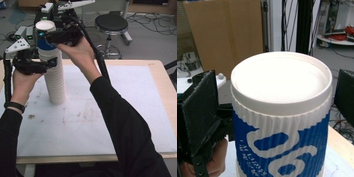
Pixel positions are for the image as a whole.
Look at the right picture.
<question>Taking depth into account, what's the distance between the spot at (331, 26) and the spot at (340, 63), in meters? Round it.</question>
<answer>0.8</answer>
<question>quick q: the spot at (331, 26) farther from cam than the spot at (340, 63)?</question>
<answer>Yes</answer>
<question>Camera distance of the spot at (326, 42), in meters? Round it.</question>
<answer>2.6</answer>
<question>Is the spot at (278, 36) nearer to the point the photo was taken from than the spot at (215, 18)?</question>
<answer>No</answer>
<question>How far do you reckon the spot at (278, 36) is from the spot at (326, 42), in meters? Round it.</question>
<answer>1.2</answer>
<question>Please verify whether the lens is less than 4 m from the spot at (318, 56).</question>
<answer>Yes</answer>
